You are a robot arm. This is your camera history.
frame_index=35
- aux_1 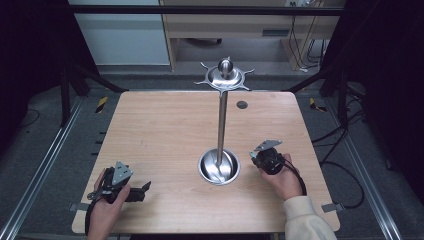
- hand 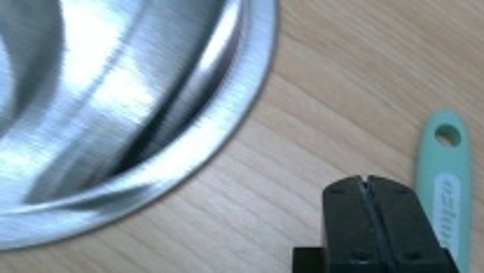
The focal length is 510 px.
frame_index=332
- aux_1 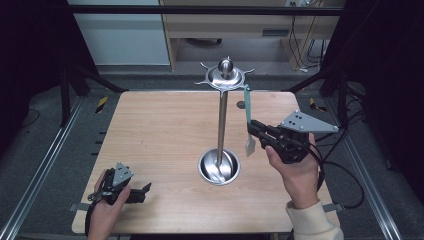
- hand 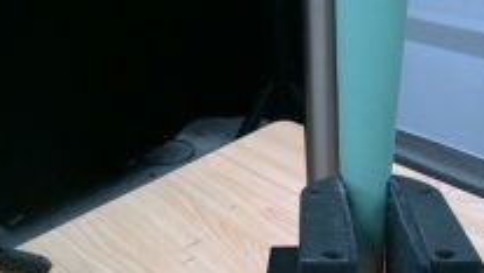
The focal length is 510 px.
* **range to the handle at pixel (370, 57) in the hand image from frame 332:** 8cm
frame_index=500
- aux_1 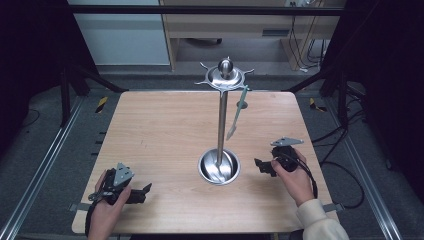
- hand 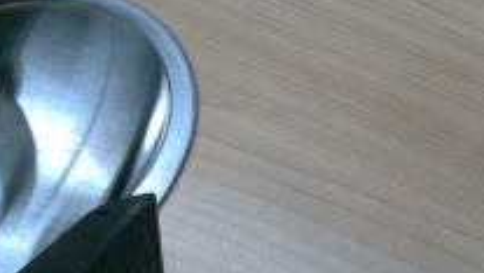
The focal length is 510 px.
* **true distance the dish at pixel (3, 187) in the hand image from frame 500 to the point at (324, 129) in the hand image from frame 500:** 11cm
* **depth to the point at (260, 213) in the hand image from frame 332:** 60cm
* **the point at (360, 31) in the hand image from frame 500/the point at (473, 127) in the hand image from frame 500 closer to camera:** The point at (473, 127) in the hand image from frame 500
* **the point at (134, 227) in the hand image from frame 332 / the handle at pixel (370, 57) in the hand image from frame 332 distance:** 56cm
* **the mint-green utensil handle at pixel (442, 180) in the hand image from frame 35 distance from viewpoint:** 13cm
